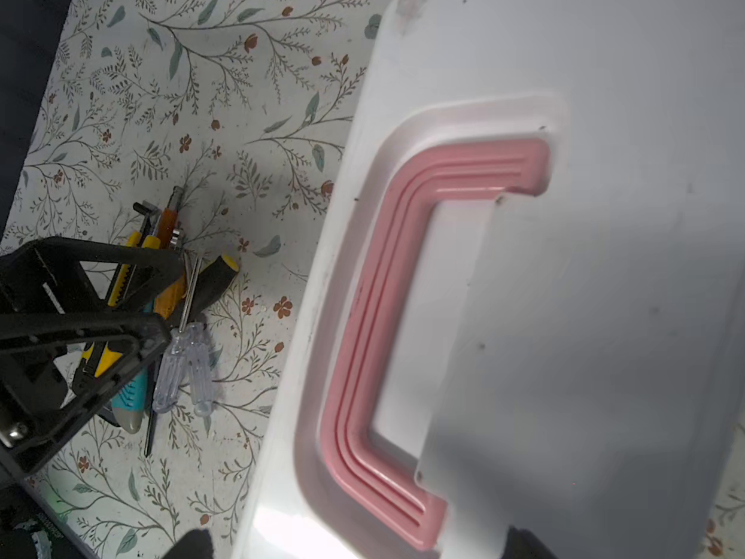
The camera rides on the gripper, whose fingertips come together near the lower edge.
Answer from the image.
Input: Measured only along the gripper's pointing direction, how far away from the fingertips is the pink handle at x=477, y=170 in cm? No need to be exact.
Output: 8
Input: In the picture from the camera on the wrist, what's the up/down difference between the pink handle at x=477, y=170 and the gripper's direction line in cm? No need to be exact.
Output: up by 7
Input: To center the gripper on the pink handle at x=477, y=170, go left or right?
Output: right
